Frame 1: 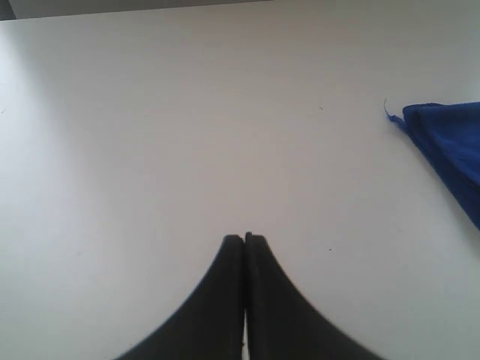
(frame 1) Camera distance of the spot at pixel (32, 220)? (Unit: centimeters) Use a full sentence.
In camera coordinates, the spot at pixel (32, 220) has a depth of 29.0 cm.

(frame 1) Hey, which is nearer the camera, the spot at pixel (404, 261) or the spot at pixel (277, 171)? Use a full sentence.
Between the spot at pixel (404, 261) and the spot at pixel (277, 171), the one closer to the camera is the spot at pixel (404, 261).

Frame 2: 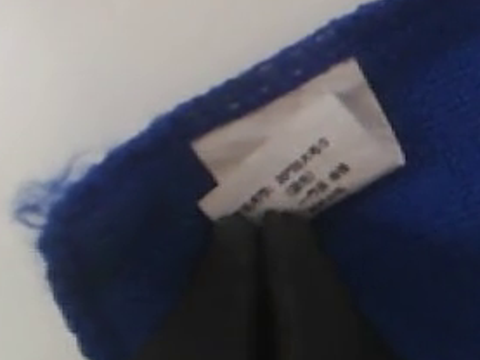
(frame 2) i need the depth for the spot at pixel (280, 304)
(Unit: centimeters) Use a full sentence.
The image puts the spot at pixel (280, 304) at a depth of 9.5 cm.

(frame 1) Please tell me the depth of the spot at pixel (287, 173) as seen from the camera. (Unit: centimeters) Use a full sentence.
The distance between the lens and the spot at pixel (287, 173) is 31.7 cm.

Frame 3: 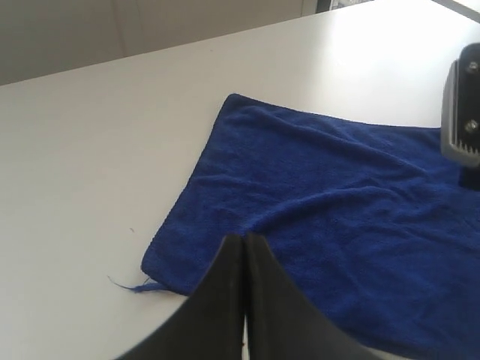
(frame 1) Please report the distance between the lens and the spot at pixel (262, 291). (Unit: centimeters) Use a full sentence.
By my estimate, the spot at pixel (262, 291) is 8.3 cm from the camera.

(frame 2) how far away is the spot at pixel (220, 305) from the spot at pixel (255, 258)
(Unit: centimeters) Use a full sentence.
The distance separating the spot at pixel (255, 258) and the spot at pixel (220, 305) is roughly 1.3 cm.

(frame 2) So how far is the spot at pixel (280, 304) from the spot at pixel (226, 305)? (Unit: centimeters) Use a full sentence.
In the real scene, the spot at pixel (280, 304) and the spot at pixel (226, 305) are separated by 0.6 cm, point to point.

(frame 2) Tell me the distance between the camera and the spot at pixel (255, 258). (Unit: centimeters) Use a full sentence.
Seen from the camera, the spot at pixel (255, 258) lies at a depth of 10.6 cm.

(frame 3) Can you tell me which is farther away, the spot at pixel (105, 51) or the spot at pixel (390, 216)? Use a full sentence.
Checking the spot at pixel (105, 51) against the spot at pixel (390, 216), the farther from the camera turns out to be the spot at pixel (105, 51).

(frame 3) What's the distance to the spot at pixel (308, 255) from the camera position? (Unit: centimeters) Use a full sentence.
The camera is separated from the spot at pixel (308, 255) by 33.5 cm.

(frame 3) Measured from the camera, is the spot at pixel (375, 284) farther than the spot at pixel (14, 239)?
No

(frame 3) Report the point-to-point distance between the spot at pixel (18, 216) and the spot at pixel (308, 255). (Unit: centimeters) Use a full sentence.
The estimated distance from the spot at pixel (308, 255) to the spot at pixel (18, 216) is 29.9 cm.

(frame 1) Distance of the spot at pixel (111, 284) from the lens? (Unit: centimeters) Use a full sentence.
Along the camera's viewing axis, the spot at pixel (111, 284) is 24.3 cm out.

